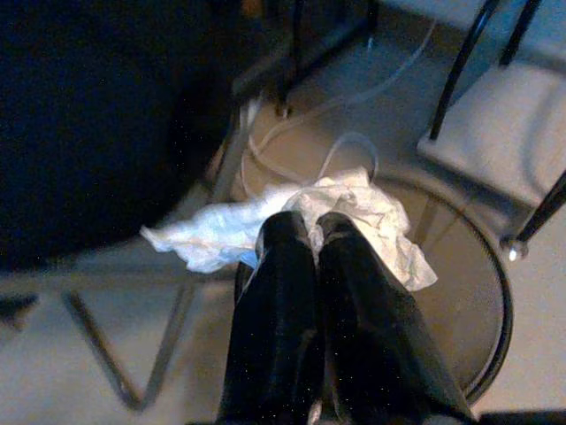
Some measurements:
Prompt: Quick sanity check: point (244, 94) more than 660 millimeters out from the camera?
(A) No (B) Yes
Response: (A)

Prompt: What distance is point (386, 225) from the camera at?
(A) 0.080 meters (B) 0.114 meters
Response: (B)

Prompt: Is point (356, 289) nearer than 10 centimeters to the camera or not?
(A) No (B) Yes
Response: (B)

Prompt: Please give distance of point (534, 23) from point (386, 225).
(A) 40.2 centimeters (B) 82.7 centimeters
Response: (B)

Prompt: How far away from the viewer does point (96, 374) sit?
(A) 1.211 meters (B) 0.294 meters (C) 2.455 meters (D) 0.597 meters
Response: (D)

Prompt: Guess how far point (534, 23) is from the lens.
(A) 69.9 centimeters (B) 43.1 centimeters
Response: (A)

